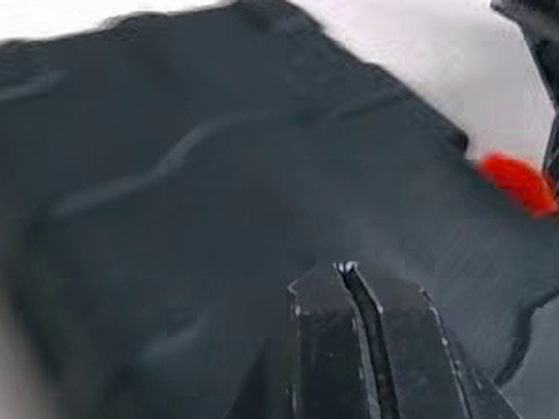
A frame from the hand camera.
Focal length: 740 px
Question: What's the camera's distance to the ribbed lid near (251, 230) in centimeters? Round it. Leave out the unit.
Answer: 18

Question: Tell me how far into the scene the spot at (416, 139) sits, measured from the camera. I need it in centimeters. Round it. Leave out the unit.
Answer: 22

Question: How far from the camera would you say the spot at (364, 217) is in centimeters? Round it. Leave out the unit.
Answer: 19

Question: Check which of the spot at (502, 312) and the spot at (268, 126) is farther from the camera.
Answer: spot at (268, 126)

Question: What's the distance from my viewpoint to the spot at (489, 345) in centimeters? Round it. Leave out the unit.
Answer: 17

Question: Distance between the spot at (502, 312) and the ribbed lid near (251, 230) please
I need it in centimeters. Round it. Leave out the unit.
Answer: 6

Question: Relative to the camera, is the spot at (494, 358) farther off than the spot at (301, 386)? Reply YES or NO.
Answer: YES.

